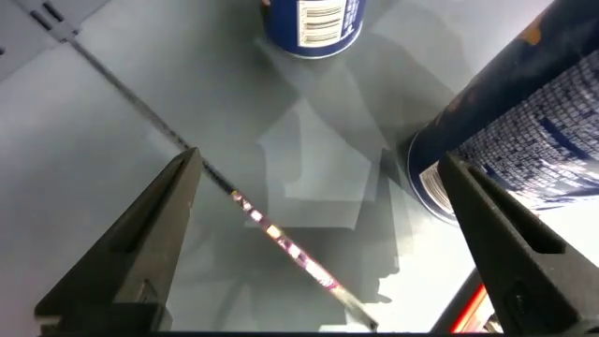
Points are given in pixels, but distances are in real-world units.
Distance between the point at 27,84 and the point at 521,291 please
About 27.7 cm.

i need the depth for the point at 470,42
About 20.1 cm.

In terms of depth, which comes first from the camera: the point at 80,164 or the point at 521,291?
The point at 521,291.

